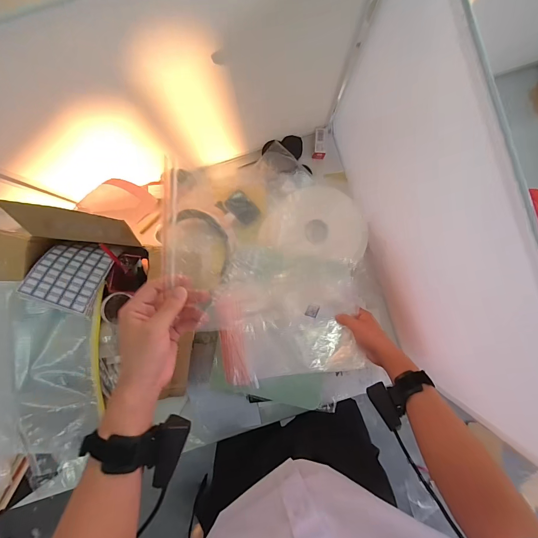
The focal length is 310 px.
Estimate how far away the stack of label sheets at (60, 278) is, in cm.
57.5
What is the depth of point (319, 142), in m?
0.679
